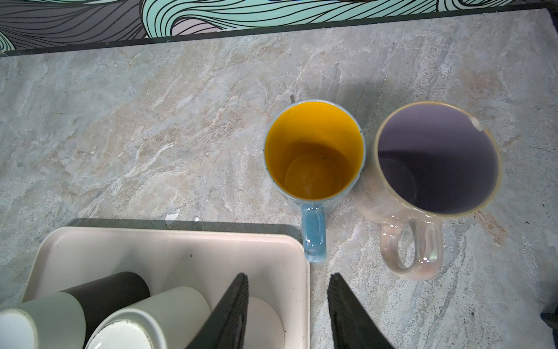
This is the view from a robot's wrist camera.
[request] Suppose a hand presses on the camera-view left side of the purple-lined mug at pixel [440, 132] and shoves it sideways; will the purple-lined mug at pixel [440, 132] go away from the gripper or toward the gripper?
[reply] away from the gripper
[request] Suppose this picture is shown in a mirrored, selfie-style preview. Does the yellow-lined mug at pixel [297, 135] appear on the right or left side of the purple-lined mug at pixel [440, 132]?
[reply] right
